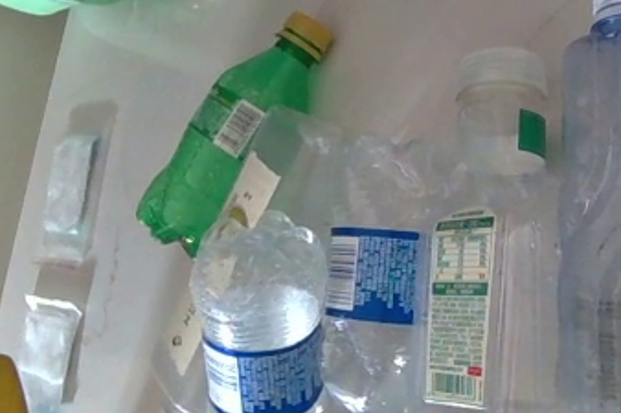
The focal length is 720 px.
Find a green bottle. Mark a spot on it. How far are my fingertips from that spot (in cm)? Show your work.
Where the fingertips would meet: pixel (377, 394), depth ~ 9.4 cm
Green bottle: pixel (180, 204), depth ~ 42.3 cm
Ahead = object depth - fingertip depth = 42.3 - 9.4 = 32.9 cm
Right of the fingertips ~ -11.1 cm
Down from the fingertips ~ 0.7 cm
Straight-line distance = sqrt(ahead**2 + right**2 + down**2) = sqrt(32.9**2 + (-11.1)**2 + 0.7**2) = 34.7 cm
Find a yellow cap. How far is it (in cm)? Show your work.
Pixel: (304, 30)
Opposite edges: (287, 20), (328, 46)
Size in pixels = sqrt((328 - 287)**2 + (46 - 20)**2) = 49 px
Actual size ~ 2.9 cm
Distance = focal length * actual size / size in pixels = 720 * 2.9 / 49 = 42.6 cm
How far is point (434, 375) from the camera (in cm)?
27.9
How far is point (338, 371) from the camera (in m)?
0.327
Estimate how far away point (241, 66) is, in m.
0.439
